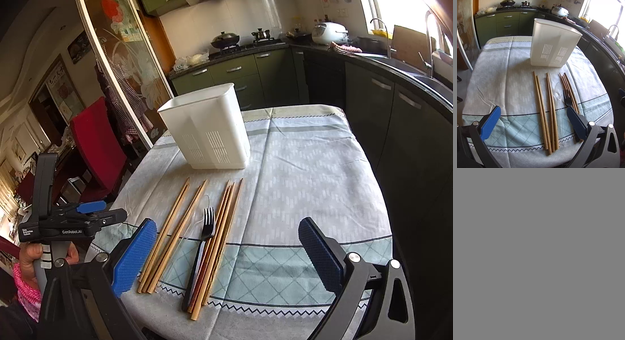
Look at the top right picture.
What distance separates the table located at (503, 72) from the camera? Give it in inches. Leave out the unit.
9
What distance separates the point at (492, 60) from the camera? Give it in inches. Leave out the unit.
10
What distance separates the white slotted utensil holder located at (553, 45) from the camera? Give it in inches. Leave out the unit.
8
